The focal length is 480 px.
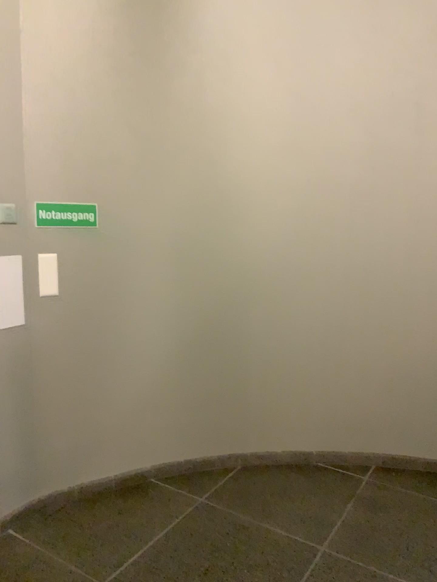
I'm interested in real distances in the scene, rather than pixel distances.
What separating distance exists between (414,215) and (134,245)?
62.8 inches

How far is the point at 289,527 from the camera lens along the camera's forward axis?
92.7 inches

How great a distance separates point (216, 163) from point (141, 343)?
107 centimetres

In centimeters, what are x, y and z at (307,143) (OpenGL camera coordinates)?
(51, 80, -273)

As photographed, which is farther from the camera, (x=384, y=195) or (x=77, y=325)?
(x=384, y=195)

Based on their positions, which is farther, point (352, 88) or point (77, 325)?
point (352, 88)

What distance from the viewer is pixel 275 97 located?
2.67 metres

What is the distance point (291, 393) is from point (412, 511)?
88 cm

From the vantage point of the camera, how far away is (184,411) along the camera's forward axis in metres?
2.82

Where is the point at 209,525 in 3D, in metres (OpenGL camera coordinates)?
(-0.04, -1.17, -2.35)

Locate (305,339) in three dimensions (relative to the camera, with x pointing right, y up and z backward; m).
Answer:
(0.52, -0.33, -2.91)

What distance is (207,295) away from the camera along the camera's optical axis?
2.76 meters

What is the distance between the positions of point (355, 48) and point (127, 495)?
2.72m

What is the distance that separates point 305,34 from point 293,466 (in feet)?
8.10

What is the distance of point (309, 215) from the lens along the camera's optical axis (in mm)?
2803

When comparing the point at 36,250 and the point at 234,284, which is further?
the point at 234,284

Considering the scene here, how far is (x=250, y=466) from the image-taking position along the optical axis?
2900mm

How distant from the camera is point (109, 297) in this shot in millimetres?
2543

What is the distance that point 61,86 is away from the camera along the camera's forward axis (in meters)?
2.26

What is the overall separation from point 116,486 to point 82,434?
1.18 feet

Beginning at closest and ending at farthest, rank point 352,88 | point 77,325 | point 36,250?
point 36,250, point 77,325, point 352,88

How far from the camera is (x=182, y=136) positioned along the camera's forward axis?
258 centimetres

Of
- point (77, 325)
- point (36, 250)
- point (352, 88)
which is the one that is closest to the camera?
point (36, 250)
